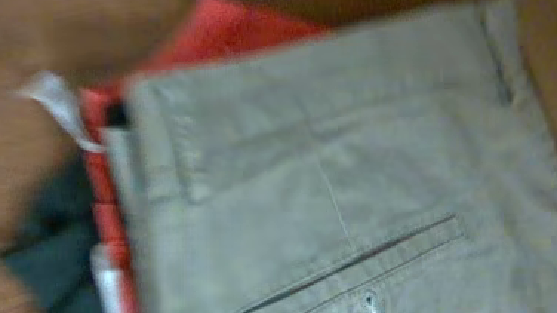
The point at (406, 181) has a depth from the camera of 25.2 cm.
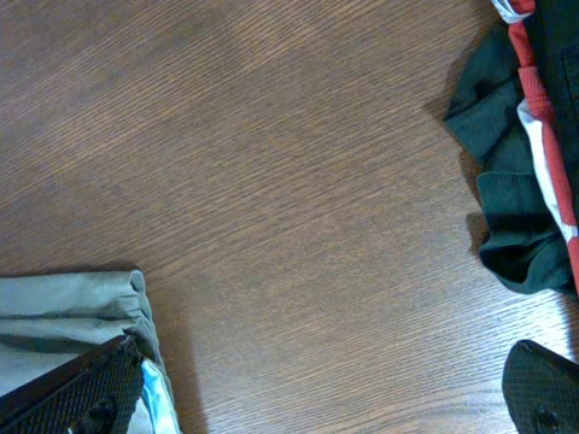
The point at (387, 328) has a depth from the camera of 26.5 cm.
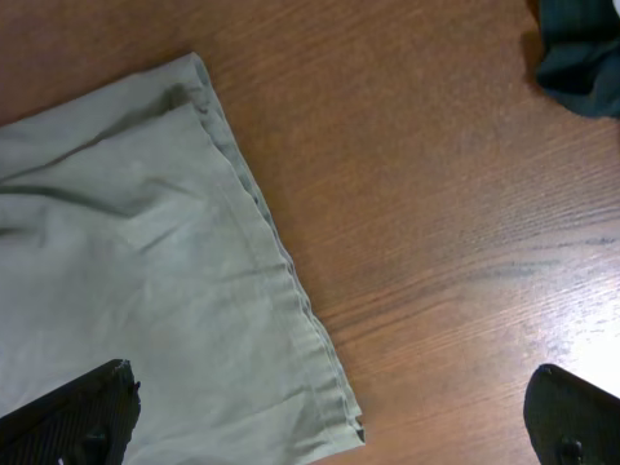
The point at (610, 425) has a depth from the camera of 6.6 cm.
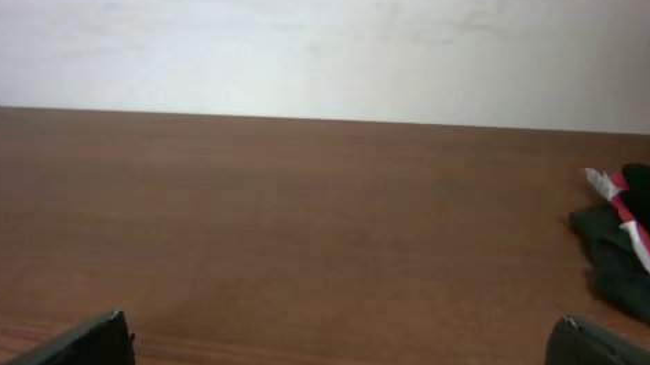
The point at (501, 302) has a depth from the camera of 33.5 cm.
